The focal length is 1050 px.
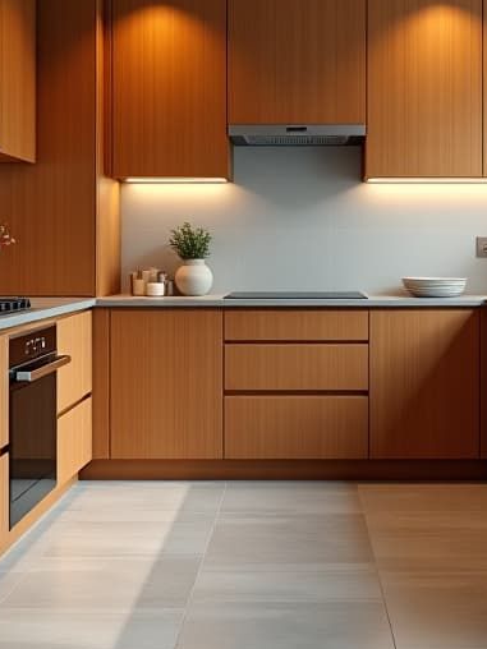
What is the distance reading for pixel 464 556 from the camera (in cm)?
361

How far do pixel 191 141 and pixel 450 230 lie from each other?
4.68ft

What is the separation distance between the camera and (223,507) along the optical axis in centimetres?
435

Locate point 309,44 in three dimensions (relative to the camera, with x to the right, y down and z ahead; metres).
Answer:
(0.31, -1.33, 4.91)

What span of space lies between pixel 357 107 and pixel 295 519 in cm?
198

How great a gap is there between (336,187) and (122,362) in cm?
146

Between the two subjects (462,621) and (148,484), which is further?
(148,484)

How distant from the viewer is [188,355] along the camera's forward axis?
4824mm

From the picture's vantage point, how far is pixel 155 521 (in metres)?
4.13

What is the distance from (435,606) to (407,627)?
8.3 inches

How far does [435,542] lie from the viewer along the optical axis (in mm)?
3788

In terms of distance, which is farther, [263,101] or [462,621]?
[263,101]

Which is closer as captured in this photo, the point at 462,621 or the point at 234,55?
the point at 462,621

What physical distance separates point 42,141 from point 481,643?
3178mm

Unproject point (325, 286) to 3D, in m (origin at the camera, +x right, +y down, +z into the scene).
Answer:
(0.42, -0.20, 5.40)

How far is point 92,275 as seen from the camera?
4.95 meters

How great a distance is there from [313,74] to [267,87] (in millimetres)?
226

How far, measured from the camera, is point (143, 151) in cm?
503

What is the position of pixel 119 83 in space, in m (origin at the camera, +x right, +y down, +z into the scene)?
(-0.59, -1.16, 5.02)

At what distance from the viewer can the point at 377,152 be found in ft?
16.2

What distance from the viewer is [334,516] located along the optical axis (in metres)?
4.17
